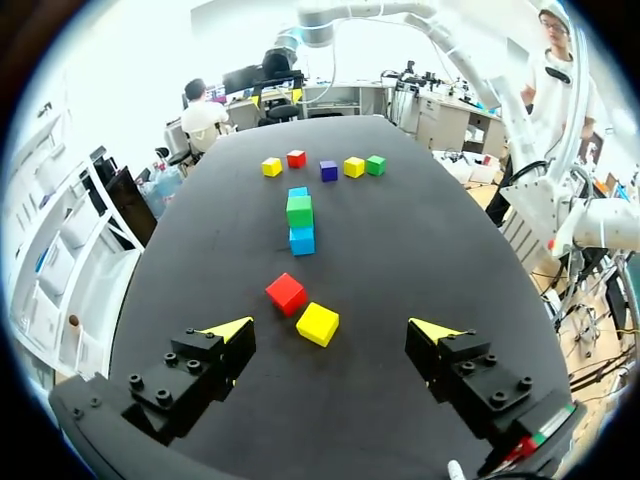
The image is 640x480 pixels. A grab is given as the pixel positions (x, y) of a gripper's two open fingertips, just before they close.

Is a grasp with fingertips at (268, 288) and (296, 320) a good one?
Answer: Yes

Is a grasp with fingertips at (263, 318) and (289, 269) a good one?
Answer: Yes

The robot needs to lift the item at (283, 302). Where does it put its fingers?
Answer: [[264, 320], [311, 277]]

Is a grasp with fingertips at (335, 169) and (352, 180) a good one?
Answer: No

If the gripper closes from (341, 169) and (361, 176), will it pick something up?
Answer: Yes

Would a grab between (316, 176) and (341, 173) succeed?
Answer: Yes

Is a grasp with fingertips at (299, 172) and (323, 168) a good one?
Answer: No

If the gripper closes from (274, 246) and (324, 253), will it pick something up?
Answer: No

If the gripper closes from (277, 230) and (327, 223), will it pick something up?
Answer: Yes

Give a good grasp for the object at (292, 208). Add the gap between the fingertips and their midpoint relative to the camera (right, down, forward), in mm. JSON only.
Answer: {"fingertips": [[282, 228], [321, 224]], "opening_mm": 53, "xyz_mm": [-37, -24, 279]}

